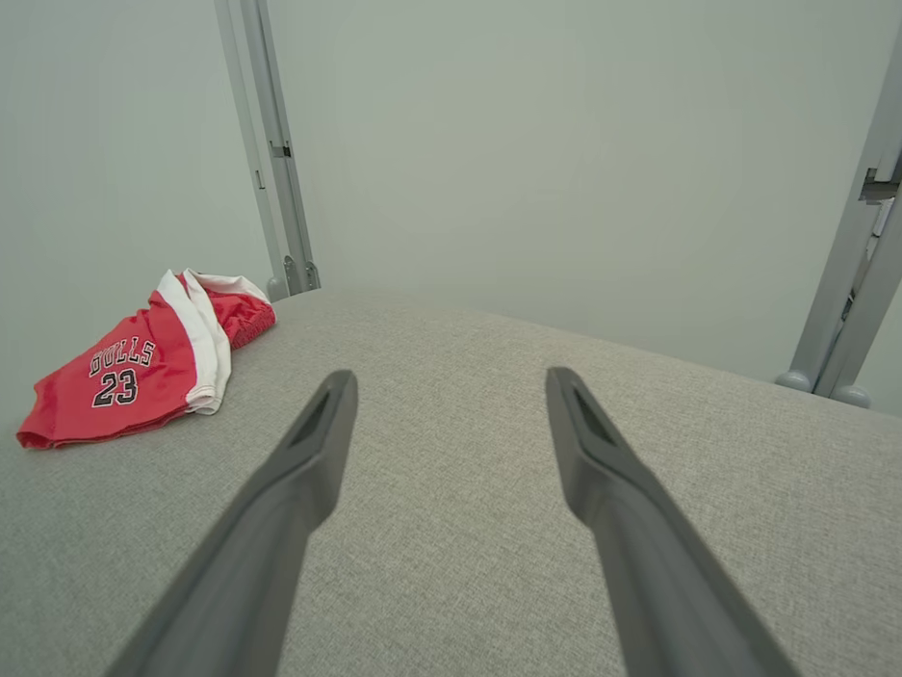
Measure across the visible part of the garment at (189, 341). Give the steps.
Real size ≈ 22.9 cm
Edge pixels: (73, 442), (255, 286)
Apparent size = √((255 - 73)² + (442 - 286)²) = 240 px
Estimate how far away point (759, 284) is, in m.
0.607
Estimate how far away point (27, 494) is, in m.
0.330
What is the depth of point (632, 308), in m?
0.722
